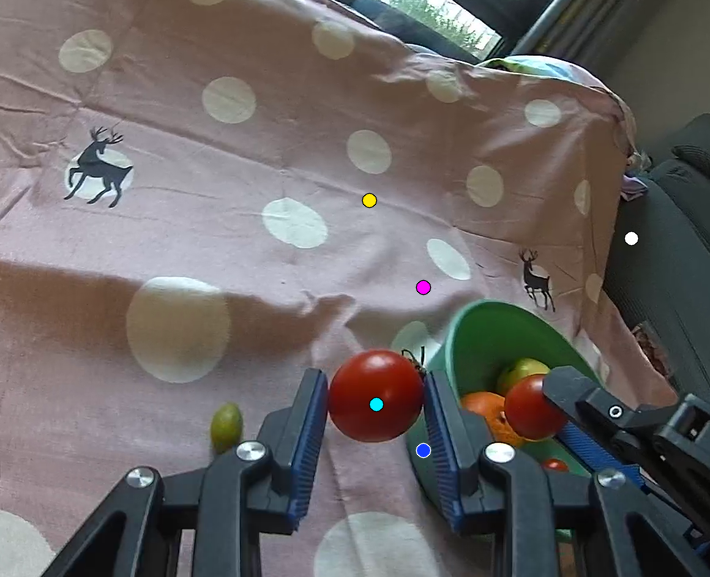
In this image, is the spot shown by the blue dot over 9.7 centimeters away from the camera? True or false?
true
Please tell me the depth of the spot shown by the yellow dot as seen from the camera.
approximately 43.5 centimeters
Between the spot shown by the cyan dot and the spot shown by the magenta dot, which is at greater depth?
the spot shown by the magenta dot
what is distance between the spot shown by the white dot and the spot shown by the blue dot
approximately 70.4 centimeters
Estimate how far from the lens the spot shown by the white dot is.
approximately 62.3 centimeters
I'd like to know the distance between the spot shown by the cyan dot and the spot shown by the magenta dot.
approximately 26.4 centimeters
